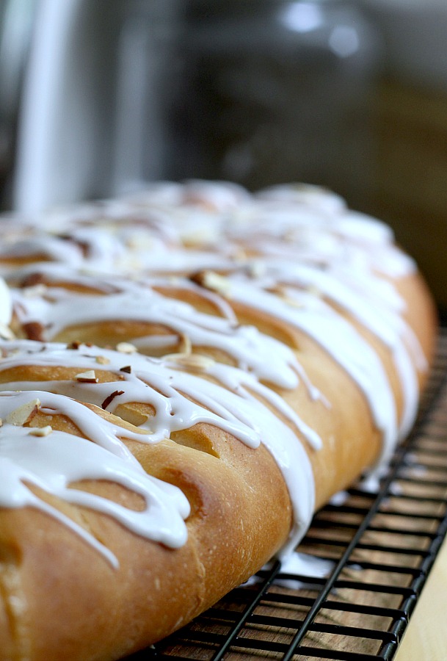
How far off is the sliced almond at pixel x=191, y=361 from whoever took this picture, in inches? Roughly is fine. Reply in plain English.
In this image, the depth of the sliced almond at pixel x=191, y=361 is roughly 13 inches.
